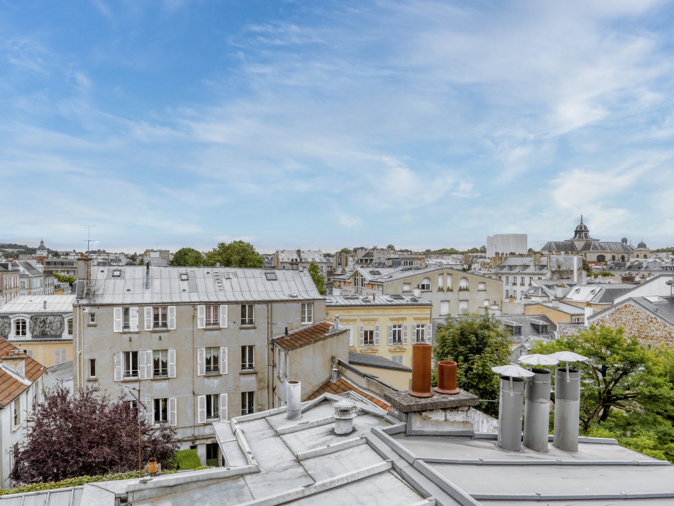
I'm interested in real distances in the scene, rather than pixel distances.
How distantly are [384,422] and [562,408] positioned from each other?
2721 mm

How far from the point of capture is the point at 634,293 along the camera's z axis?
121 ft

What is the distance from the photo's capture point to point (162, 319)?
23.1 meters

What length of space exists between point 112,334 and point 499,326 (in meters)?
21.2

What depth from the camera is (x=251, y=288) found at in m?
25.9

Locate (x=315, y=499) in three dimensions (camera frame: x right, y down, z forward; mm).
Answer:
(-243, 2716, 4856)

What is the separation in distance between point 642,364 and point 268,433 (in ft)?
66.5

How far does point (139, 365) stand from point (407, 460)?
67.2 feet

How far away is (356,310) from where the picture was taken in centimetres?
2929

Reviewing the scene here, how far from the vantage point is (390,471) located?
17.4 feet

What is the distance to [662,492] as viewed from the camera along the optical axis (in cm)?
529

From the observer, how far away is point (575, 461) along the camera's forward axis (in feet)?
20.3

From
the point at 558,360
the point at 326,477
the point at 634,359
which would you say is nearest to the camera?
the point at 326,477

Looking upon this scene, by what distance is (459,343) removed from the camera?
954 inches

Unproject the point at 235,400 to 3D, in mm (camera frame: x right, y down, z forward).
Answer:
(-5553, 8053, 24093)

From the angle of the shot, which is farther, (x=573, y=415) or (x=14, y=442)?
(x=14, y=442)

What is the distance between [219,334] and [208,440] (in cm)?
565

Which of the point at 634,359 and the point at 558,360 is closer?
the point at 558,360

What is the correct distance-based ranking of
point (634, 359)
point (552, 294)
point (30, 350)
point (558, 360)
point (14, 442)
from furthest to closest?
point (552, 294), point (30, 350), point (634, 359), point (14, 442), point (558, 360)

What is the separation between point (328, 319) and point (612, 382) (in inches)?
580

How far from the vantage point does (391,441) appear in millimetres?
5887

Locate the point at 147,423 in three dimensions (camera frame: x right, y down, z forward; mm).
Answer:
(-8943, 8053, 20599)

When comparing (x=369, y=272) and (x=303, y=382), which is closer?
(x=303, y=382)
